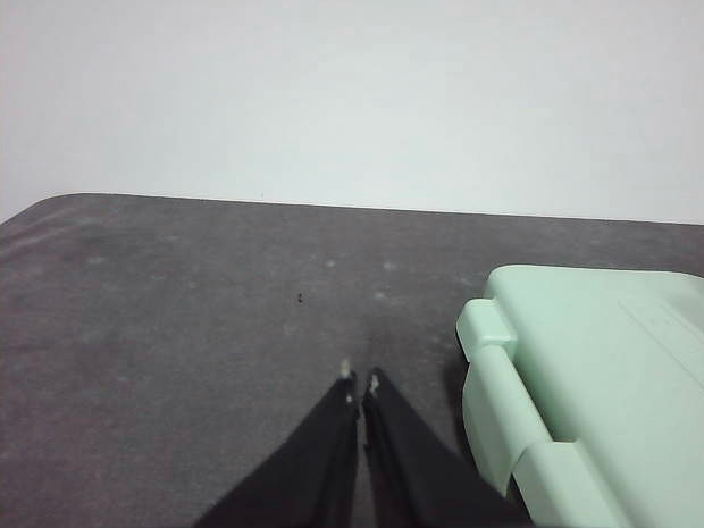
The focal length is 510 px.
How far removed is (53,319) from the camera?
422 mm

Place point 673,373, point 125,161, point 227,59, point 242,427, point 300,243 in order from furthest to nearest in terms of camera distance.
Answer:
point 125,161 → point 227,59 → point 300,243 → point 242,427 → point 673,373

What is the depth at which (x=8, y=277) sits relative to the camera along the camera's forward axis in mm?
479

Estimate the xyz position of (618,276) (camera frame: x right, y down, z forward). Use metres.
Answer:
(0.183, 0.009, 0.352)

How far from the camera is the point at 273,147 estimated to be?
0.69 m

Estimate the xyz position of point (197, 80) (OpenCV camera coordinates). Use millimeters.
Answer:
(-193, -230, 651)

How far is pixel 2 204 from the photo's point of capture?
71.3 centimetres

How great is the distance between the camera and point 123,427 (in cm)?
31.9

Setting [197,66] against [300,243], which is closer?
[300,243]

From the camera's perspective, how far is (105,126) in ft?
2.21

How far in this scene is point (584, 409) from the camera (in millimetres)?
226

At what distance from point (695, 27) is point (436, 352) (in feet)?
1.85

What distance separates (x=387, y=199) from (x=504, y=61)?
0.23 meters

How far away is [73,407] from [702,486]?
1.108 feet

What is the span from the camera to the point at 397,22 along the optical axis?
62.8cm

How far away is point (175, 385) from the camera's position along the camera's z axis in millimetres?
356

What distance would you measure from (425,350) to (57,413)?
0.26 meters

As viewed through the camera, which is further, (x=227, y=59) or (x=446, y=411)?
(x=227, y=59)

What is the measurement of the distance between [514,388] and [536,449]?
0.04 m

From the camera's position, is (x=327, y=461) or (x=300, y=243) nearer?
(x=327, y=461)

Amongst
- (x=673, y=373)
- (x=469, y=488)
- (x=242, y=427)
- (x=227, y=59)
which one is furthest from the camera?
(x=227, y=59)

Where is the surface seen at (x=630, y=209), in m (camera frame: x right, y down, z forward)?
(0.409, -0.080, 0.752)

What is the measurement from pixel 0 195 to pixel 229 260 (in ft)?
1.29
